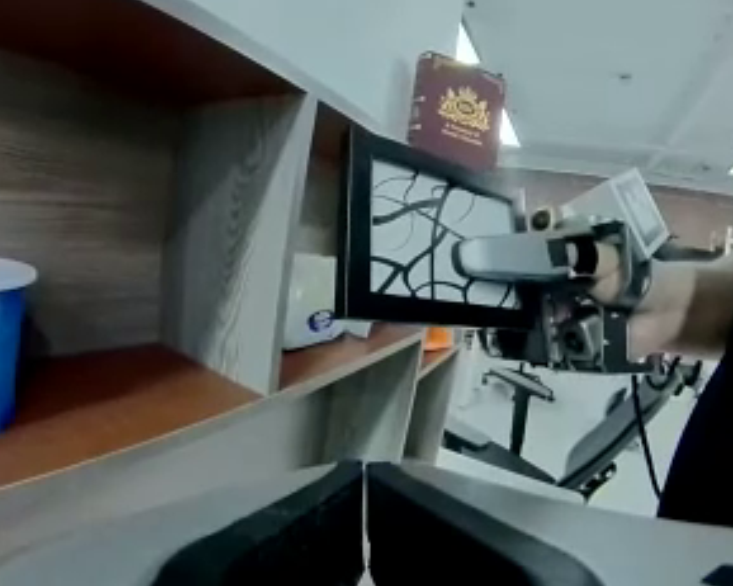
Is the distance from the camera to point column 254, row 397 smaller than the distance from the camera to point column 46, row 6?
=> nope
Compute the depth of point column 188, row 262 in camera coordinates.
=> 28 centimeters
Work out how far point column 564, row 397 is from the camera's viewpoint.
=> 312 centimeters
